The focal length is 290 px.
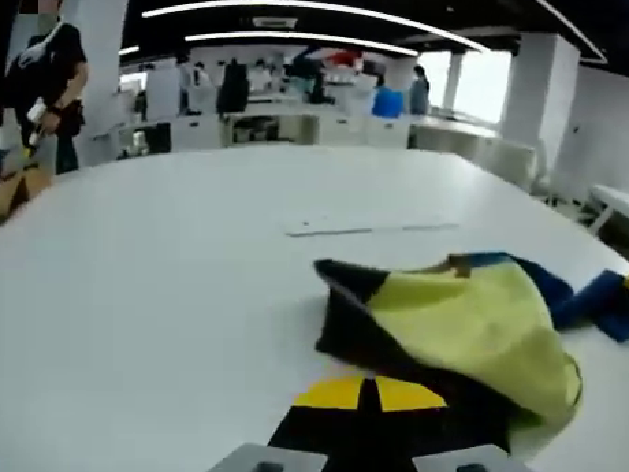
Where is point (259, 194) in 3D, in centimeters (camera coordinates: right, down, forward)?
(-10.9, -8.0, 55.9)

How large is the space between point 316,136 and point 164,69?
137.6 centimetres

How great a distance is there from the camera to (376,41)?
5108 millimetres

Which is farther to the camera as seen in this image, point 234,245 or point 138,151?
point 138,151

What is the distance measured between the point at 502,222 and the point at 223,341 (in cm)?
54.5

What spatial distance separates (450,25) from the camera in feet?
12.04

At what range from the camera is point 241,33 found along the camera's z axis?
15.077 ft

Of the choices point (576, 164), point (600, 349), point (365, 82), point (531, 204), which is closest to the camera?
point (600, 349)

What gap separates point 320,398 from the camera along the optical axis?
0.09 metres

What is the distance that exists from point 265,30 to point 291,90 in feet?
4.88

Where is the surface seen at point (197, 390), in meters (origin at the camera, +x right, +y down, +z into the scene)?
(-0.102, 0.122, 0.201)

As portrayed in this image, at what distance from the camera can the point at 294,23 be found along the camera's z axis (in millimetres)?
4566

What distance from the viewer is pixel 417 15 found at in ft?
12.01

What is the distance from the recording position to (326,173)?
0.69 metres

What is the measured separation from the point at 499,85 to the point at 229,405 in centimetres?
543.3

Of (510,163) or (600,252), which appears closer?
(600,252)

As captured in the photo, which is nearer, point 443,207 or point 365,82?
point 443,207

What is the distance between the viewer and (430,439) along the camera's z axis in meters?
0.06

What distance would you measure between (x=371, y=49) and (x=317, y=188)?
243.41 inches

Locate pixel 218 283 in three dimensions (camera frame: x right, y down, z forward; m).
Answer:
(-0.113, 0.053, 0.320)

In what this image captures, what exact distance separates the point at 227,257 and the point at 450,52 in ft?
20.56

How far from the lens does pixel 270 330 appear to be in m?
0.26

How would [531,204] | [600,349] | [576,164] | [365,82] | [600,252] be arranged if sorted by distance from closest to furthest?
[600,349] < [600,252] < [531,204] < [365,82] < [576,164]
